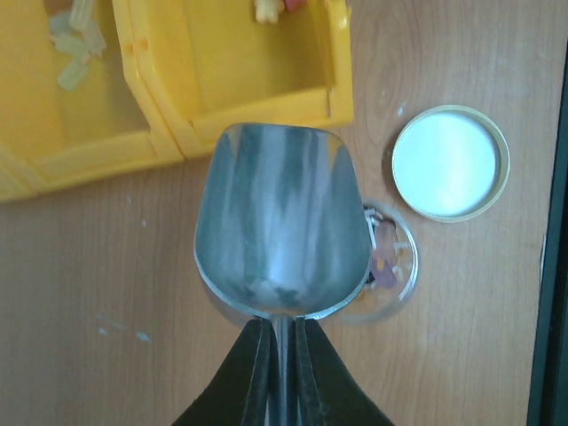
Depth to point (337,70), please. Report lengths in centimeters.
Around 20.6 centimeters.
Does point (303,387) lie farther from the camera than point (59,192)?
No.
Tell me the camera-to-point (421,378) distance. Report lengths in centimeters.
Around 27.9 centimeters.
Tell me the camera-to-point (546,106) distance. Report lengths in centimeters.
Around 26.0 centimeters.
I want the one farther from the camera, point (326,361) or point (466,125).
Point (466,125).
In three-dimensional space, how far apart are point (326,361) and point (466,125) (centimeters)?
Around 25.9 centimeters.
